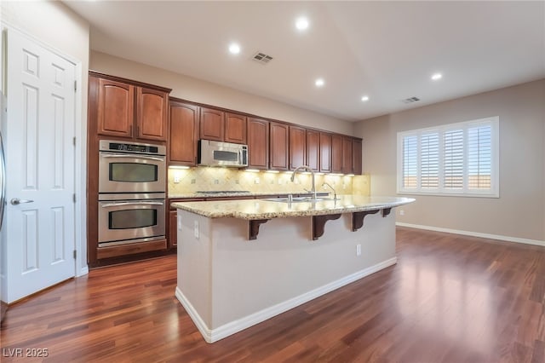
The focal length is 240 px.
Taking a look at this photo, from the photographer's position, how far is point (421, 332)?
1.73m

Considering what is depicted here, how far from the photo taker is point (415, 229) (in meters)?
5.62

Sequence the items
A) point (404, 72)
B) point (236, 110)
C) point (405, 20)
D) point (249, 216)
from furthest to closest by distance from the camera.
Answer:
point (236, 110) → point (404, 72) → point (405, 20) → point (249, 216)

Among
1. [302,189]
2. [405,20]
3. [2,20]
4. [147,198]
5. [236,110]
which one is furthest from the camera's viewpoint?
[302,189]

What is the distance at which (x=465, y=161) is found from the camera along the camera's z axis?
199 inches

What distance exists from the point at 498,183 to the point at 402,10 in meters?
4.14

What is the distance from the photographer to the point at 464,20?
8.74 ft

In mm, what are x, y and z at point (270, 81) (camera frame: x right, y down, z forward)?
(-39, -1856, 4371)

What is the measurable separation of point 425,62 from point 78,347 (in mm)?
5065

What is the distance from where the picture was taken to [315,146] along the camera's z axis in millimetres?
5863

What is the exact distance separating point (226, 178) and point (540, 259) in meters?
5.10

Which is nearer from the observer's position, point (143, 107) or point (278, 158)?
point (143, 107)

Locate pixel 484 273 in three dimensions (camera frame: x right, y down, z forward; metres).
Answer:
(2.58, 1.12, 2.86)

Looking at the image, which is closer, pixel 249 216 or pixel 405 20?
pixel 249 216

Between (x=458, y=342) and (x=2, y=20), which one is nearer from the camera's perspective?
(x=458, y=342)

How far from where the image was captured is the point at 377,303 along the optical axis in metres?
2.15

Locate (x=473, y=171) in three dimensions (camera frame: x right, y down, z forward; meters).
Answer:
(4.23, -0.21, 4.95)

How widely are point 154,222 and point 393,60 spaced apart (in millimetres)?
4269

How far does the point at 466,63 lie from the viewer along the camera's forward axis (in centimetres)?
362

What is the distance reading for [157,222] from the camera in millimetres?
3357

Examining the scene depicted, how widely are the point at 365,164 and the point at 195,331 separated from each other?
6337mm

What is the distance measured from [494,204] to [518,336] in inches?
159

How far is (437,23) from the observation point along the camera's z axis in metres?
2.72
